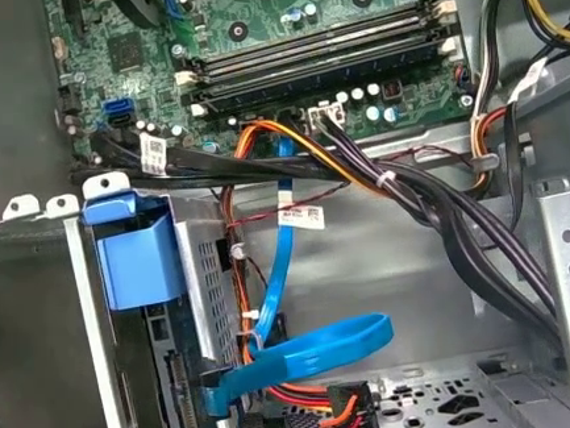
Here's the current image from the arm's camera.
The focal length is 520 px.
nearer the camera? the spot at pixel 458,364 or the disk seen at 136,257
=> The disk seen at 136,257.
Could you estimate how far the spot at pixel 295,298 is from the camera?
=> Approximately 13.2 inches.
What's the z-distance of the spot at pixel 238,260 from the camera?
=> Approximately 10.3 inches.
depth of the spot at pixel 312,134
=> Approximately 11.7 inches.
The spot at pixel 365,233 is further than the spot at pixel 342,165 by how much?
=> Approximately 2.8 inches.
Depth of the spot at pixel 159,424 from the viewer?
=> Approximately 7.2 inches.
